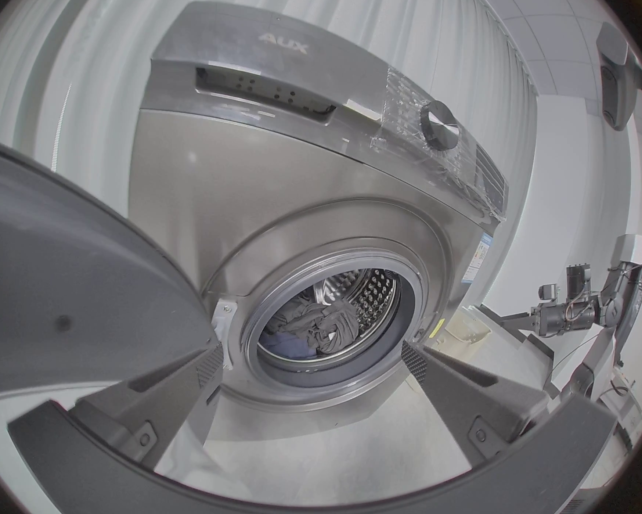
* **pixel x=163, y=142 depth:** 109 millimeters.
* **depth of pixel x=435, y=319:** 372 millimeters.
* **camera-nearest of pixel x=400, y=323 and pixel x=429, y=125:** Pixel x=429, y=125.
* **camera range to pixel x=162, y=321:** 90 millimeters.
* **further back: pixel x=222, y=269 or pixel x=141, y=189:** Pixel x=222, y=269.
